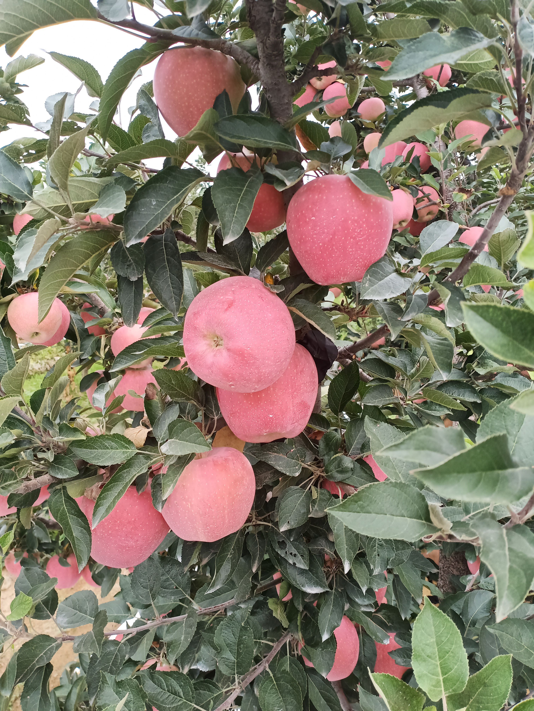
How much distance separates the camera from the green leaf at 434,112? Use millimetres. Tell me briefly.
408 mm.
